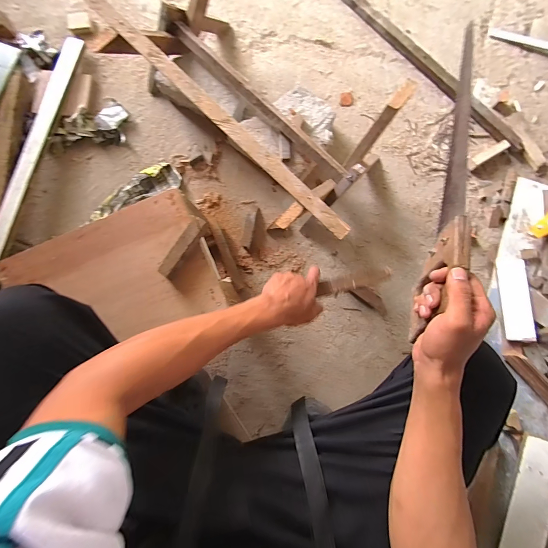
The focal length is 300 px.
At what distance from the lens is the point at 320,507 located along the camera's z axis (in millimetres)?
362

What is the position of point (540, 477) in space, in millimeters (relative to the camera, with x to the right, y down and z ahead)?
(539, 412, 603)

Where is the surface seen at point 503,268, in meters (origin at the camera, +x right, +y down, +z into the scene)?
(0.533, -0.014, 0.683)

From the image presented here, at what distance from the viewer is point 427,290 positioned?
0.340 meters

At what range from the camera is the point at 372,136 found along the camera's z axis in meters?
0.568

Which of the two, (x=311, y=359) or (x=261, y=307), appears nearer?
(x=261, y=307)

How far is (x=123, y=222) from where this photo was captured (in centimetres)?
50.4

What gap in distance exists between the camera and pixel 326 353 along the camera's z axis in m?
0.695

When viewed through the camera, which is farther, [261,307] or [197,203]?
[197,203]

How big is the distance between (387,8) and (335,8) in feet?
0.446

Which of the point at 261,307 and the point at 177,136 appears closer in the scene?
the point at 261,307

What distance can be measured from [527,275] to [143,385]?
2.660ft

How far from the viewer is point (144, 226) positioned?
50.2 cm

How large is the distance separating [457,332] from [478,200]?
0.571 m

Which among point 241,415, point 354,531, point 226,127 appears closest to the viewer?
point 354,531

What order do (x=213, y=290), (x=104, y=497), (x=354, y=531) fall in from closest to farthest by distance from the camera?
(x=104, y=497) < (x=354, y=531) < (x=213, y=290)

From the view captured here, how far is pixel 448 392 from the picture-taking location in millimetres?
314

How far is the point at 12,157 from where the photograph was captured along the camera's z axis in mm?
703

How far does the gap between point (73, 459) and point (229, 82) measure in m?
0.705

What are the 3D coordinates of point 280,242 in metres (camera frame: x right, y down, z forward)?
(0.015, -0.077, 0.712)

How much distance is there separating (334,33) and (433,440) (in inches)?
35.73

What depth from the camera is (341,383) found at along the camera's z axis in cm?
68.7

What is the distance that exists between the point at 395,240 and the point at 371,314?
0.188 metres
